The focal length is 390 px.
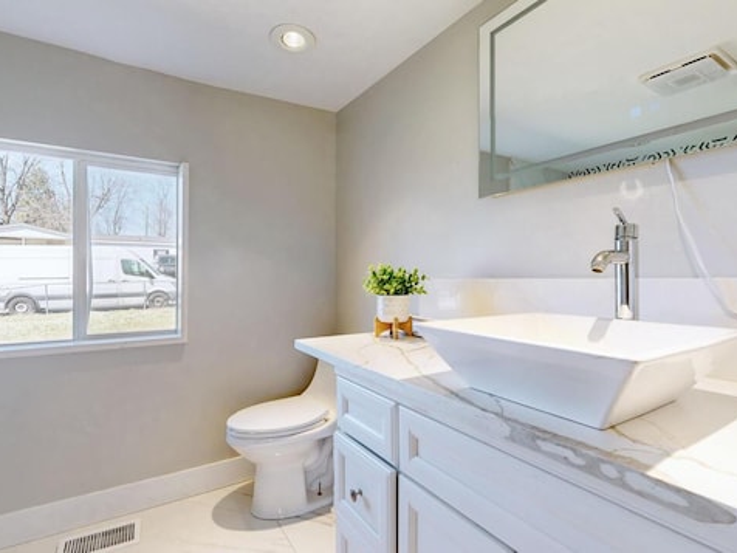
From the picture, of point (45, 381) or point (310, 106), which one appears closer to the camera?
point (45, 381)

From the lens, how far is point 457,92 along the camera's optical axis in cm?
155

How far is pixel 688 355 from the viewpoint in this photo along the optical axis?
1.86ft

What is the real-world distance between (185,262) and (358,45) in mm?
1327

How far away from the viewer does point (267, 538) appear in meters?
1.68

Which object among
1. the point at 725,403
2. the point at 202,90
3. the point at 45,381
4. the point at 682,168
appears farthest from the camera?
the point at 202,90

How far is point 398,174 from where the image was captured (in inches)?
74.2

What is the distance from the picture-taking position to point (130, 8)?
1482mm

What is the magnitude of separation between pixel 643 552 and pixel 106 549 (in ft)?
6.54

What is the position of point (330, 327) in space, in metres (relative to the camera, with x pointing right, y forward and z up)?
(-0.24, 2.43, -0.32)

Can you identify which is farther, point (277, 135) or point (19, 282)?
point (277, 135)

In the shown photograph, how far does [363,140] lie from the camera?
85.5 inches

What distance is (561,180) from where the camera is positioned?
1.19 m

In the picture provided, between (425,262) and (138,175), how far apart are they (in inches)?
60.3

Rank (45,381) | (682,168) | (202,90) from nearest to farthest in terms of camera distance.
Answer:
(682,168), (45,381), (202,90)

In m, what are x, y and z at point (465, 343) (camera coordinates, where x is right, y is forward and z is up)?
(0.17, 0.69, -0.12)

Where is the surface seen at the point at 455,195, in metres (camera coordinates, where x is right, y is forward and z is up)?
(0.34, 1.56, 0.32)

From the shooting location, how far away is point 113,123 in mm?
1850

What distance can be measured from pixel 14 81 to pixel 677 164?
7.95ft

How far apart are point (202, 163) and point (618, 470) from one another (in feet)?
6.96

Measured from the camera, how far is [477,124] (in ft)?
4.78

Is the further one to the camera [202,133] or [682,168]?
[202,133]

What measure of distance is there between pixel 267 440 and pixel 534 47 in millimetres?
1793
